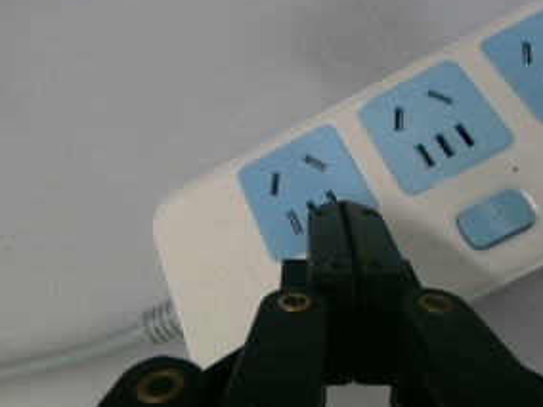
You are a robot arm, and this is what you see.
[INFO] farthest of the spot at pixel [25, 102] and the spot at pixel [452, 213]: the spot at pixel [25, 102]
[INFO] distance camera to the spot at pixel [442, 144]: 0.116 m
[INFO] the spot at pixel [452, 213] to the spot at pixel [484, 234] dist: 0.010 m
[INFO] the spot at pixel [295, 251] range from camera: 0.119 m
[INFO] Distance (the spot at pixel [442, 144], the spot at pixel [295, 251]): 0.052 m
